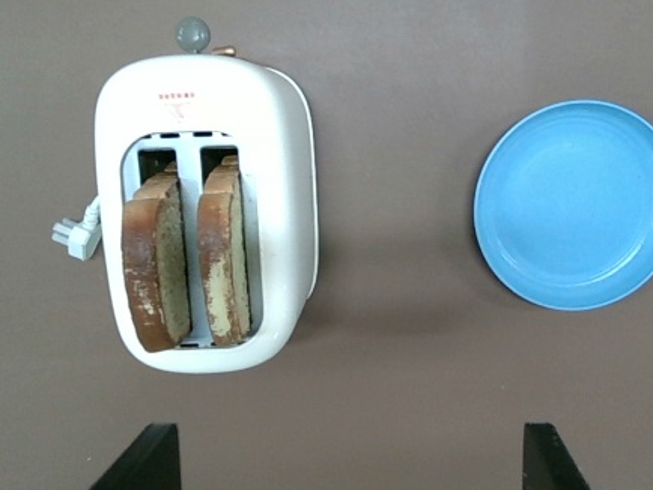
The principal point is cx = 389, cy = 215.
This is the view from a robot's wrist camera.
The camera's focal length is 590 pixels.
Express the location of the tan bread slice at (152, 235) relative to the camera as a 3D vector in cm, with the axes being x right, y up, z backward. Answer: (-13.7, -1.2, -33.6)
